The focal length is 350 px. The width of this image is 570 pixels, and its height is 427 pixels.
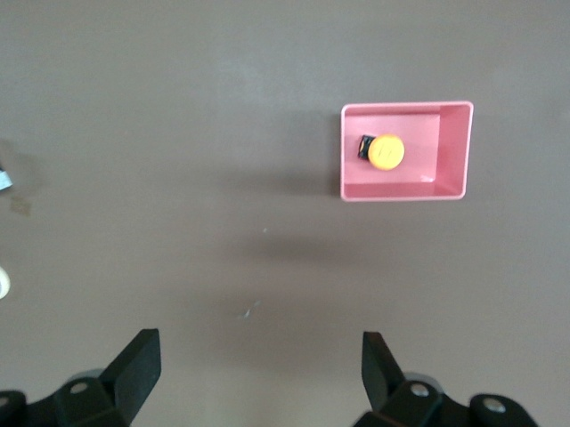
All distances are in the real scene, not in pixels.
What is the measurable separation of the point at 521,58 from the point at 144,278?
58.5 centimetres

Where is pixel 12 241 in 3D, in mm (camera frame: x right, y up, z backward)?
(-405, -39, -502)

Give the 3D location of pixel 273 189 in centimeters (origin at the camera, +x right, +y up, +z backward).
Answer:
(-1.8, 3.5, -47.2)

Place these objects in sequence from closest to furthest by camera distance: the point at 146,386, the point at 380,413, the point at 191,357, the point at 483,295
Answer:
1. the point at 380,413
2. the point at 146,386
3. the point at 483,295
4. the point at 191,357

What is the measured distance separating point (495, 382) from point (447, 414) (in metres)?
0.554

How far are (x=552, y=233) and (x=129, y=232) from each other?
1.954 feet

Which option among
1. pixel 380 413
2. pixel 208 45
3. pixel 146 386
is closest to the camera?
pixel 380 413

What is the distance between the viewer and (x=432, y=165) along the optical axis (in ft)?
1.498

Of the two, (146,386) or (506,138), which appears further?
(506,138)

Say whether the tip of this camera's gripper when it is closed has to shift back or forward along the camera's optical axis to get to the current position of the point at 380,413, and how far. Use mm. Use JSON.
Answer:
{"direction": "back", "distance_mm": 73}

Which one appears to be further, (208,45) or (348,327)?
(348,327)

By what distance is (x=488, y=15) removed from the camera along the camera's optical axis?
0.412m

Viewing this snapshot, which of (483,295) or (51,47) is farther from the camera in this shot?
(483,295)

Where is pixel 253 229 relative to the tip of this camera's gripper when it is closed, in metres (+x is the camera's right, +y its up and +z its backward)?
(-0.037, 0.039, -0.322)

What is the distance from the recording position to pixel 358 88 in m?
0.437

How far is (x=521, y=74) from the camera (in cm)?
42.7

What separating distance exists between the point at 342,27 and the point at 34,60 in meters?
0.395

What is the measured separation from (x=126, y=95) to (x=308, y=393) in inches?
20.33

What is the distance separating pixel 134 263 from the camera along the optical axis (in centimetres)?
50.4

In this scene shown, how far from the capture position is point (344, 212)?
1.563 feet

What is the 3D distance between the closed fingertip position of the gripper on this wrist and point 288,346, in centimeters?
39.3

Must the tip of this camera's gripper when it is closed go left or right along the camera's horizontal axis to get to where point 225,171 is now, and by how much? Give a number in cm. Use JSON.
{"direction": "left", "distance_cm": 7.2}

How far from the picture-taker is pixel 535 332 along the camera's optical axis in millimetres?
511

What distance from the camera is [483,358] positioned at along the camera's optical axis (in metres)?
0.524

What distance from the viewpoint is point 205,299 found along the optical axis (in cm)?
51.4

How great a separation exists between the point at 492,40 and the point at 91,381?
51.7 centimetres

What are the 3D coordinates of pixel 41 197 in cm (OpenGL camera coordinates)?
(-34.8, 2.5, -48.4)
